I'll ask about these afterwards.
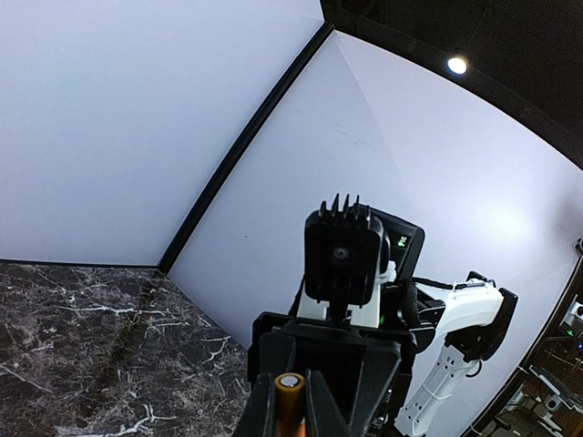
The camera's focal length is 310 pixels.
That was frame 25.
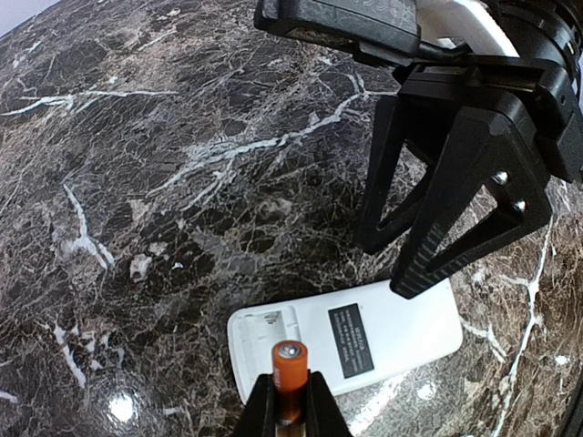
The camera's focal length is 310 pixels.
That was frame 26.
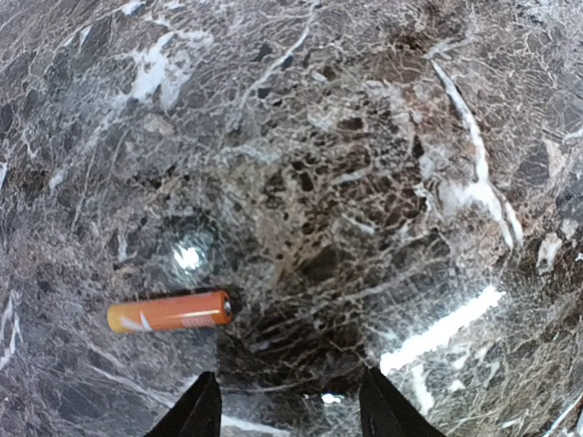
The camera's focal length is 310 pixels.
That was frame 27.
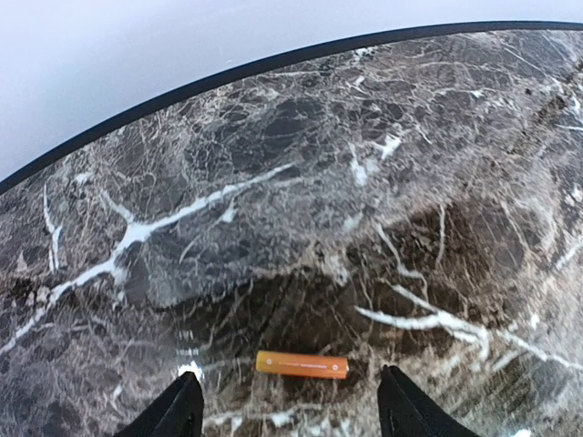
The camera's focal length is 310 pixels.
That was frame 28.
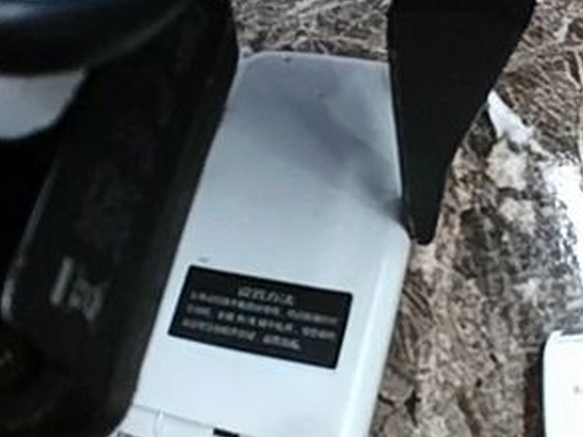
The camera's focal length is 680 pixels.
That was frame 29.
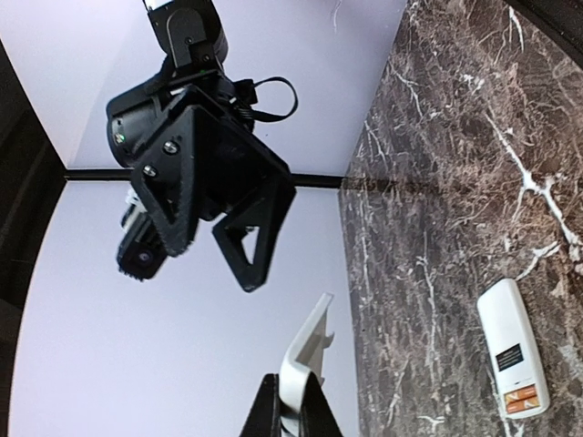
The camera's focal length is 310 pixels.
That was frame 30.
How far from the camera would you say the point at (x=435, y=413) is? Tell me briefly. Around 33.7 cm.
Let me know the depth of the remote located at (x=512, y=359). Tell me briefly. Roughly 21.0 cm from the viewpoint.
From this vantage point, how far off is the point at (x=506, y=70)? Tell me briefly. Somewhere near 24.1 cm.
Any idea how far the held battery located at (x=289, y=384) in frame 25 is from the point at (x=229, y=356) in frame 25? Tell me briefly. roughly 66.3 cm
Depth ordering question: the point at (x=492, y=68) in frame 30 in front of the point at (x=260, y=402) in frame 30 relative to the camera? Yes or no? No
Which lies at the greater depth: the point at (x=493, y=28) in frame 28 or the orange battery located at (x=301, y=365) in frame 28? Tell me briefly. The point at (x=493, y=28) in frame 28.
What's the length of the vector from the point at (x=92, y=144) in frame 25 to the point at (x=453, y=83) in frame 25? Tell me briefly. The distance is about 92.7 cm.
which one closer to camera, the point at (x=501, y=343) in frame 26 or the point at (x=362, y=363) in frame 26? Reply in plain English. The point at (x=362, y=363) in frame 26, by the look of it.
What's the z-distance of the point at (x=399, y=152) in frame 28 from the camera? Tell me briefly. About 17.9 cm.
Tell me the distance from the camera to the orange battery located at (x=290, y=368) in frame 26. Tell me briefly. Around 7.7 cm.
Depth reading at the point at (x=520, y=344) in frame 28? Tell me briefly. 13.5 cm from the camera.
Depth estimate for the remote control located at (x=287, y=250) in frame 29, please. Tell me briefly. I'd estimate 14.9 cm.
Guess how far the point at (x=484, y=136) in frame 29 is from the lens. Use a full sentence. The camera is 17.6 cm from the point at (x=484, y=136) in frame 29.
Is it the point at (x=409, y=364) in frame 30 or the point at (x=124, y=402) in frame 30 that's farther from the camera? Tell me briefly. The point at (x=124, y=402) in frame 30 is further away.
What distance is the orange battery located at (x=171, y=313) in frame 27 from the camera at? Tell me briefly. Somewhere near 9.3 cm.
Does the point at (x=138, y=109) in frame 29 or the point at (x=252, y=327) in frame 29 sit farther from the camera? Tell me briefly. The point at (x=252, y=327) in frame 29 is deeper.
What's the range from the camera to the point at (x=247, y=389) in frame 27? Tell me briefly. Estimated at 10.0 cm.
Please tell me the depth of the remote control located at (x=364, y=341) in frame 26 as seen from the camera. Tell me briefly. Roughly 14.9 cm.
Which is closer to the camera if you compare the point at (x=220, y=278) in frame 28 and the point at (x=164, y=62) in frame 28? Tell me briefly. The point at (x=220, y=278) in frame 28 is in front.
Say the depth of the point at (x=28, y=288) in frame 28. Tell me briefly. I'd estimate 16.4 cm.
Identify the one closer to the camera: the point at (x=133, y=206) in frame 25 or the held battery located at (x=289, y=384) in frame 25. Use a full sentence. The held battery located at (x=289, y=384) in frame 25 is in front.
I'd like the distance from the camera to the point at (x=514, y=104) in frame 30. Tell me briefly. It's about 23.7 cm away.
